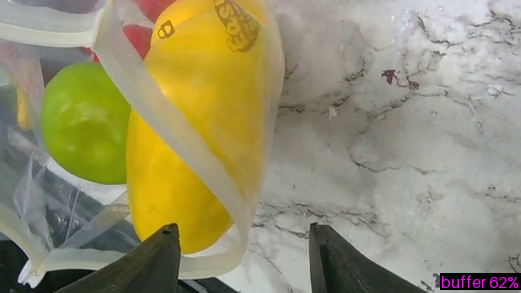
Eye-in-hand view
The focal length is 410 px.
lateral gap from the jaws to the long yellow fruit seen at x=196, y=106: left 2 cm
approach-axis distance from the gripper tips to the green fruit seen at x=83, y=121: 8 cm
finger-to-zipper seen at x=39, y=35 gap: 9 cm
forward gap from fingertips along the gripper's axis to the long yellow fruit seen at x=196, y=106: 4 cm
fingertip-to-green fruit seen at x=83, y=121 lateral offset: left 8 cm
